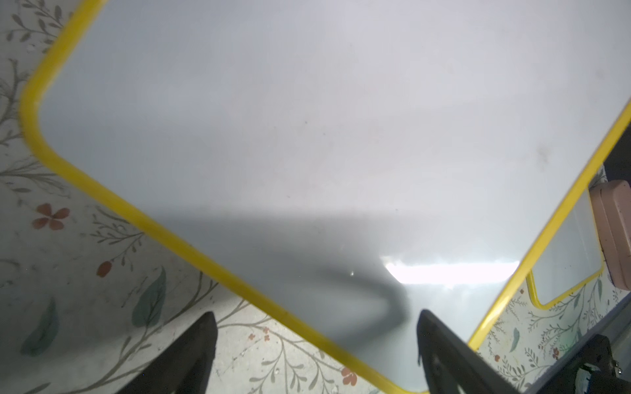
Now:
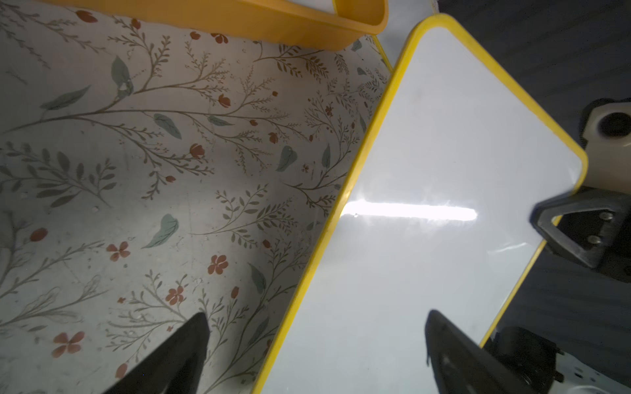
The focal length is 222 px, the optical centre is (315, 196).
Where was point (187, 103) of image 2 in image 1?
out of view
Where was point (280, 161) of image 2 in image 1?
hidden
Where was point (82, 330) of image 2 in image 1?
[68, 207]
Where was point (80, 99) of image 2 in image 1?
out of view
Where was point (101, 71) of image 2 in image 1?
out of view
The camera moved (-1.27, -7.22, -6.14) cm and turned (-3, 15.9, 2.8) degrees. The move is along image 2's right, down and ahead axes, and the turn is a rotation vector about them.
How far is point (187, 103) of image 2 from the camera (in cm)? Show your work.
In image 1: out of view, so can't triangulate
Depth by eye ≈ 18.8 cm
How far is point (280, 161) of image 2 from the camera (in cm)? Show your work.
In image 1: hidden, so can't triangulate
Depth by eye ≈ 24.1 cm
